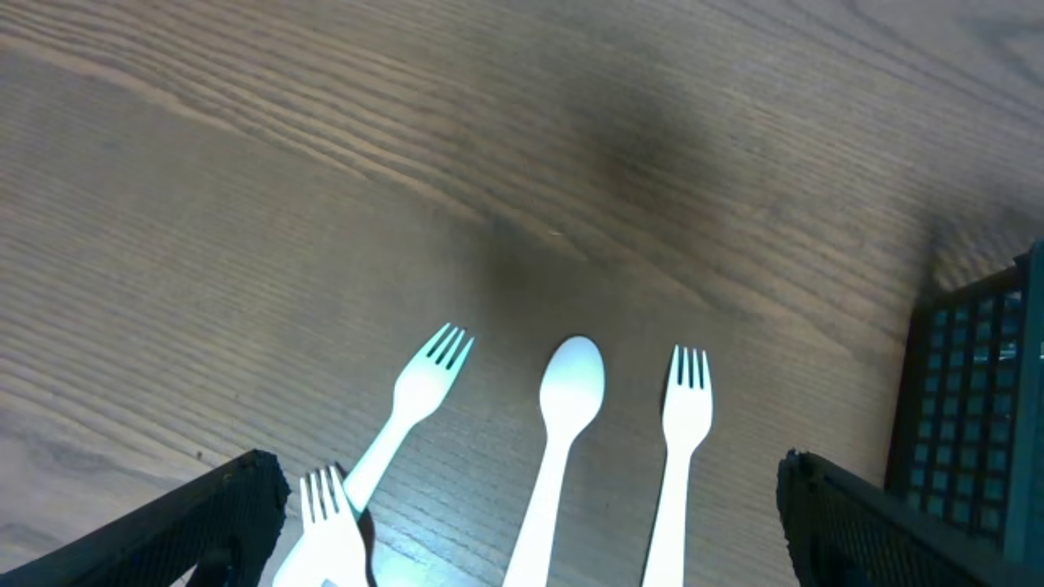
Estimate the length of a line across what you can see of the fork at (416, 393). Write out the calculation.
Physical size ≈ 10.2 cm
Edges: (347, 491), (463, 329)
Apparent size = √((463 - 347)² + (491 - 329)²) = 199 px
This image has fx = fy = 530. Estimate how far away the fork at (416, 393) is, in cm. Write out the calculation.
Distance = focal length × physical size / apparent size = 530 × 10.2 / 199 = 27.2 cm
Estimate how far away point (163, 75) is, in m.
0.320
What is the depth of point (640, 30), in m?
0.342
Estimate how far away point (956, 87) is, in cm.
34.4
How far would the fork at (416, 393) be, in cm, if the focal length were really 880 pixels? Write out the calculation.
Distance = focal length × physical size / apparent size = 880 × 10.2 / 199 = 45.1 cm
